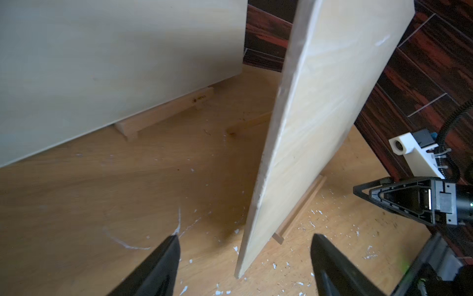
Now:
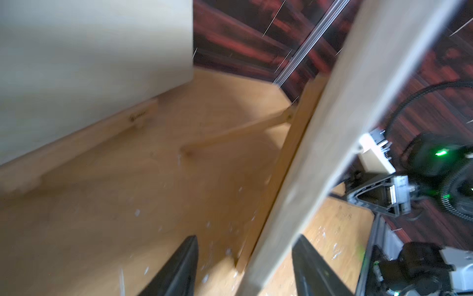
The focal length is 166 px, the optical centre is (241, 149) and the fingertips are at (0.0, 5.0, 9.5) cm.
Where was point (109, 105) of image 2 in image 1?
[181, 88]
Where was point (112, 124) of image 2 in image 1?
[182, 102]
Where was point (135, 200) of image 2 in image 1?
[191, 161]
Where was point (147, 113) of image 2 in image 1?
[205, 97]
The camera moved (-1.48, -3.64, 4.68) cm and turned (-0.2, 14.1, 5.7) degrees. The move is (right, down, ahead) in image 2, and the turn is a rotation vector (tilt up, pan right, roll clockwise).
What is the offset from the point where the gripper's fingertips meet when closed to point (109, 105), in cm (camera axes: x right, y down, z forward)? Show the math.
In image 1: (181, 88)
Lens distortion: small, but non-square pixels can throw off triangulation
Depth ≈ 23.3 cm
Right of the camera ≈ -18.6 cm
Down from the camera ≈ -5.9 cm
Offset = (right, down, depth) − fingertips = (-18.6, -5.9, 23.3) − (0.0, 5.0, 9.5) = (-18.6, -10.9, 13.8) cm
Would the fingertips close on that exact spot? no
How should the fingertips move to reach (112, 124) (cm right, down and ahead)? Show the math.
In image 1: (182, 102)
Lens distortion: small, but non-square pixels can throw off triangulation
Depth ≈ 23.0 cm
Right of the camera ≈ -18.0 cm
Down from the camera ≈ -3.3 cm
Offset = (right, down, depth) − fingertips = (-18.0, -3.3, 23.0) − (0.0, 5.0, 9.5) = (-18.0, -8.3, 13.5) cm
Would the fingertips close on that exact spot? no
